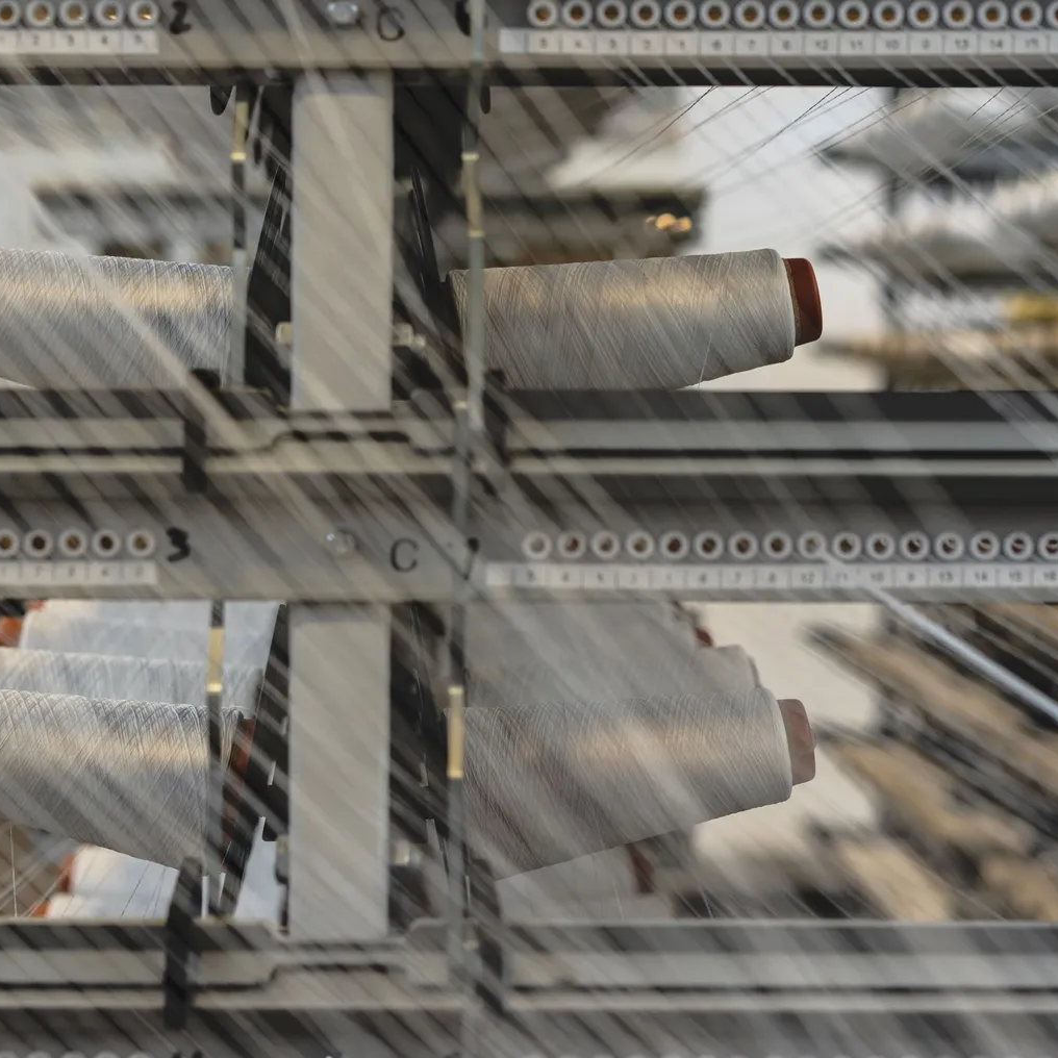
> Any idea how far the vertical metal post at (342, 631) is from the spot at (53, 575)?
approx. 19.6 centimeters
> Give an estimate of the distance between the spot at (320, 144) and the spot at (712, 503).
approx. 35.4 centimeters
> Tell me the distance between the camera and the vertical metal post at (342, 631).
approx. 114.6 centimeters
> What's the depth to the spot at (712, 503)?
approx. 112.3 centimeters
